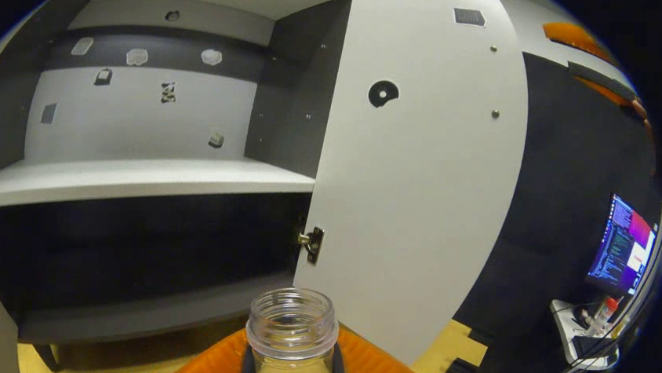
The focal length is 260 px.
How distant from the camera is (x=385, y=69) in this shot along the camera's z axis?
0.28 m

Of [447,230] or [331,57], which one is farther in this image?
[331,57]

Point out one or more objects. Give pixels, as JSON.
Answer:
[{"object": "monitor", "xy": [621, 247]}, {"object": "cabinet", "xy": [140, 177]}]

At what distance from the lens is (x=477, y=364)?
1.097ft

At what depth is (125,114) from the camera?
334 mm

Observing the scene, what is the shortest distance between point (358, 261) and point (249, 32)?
0.57 m

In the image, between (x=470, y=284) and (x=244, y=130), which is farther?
(x=244, y=130)

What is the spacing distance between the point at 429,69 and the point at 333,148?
16.6 centimetres

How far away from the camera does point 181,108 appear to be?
0.41 m

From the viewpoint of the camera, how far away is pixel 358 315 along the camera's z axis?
265 millimetres

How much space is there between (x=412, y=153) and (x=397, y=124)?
4.3cm

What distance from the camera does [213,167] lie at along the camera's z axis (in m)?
0.33

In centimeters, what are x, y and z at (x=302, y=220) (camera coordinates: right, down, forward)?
(-4.2, 5.6, 36.1)

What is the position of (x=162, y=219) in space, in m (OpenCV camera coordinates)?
(-0.317, 0.062, 0.394)

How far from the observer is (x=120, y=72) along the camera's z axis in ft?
0.98

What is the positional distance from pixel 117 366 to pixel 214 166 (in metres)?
0.39

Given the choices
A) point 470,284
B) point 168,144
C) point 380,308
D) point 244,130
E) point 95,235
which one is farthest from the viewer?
point 244,130

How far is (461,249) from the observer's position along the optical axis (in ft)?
0.67
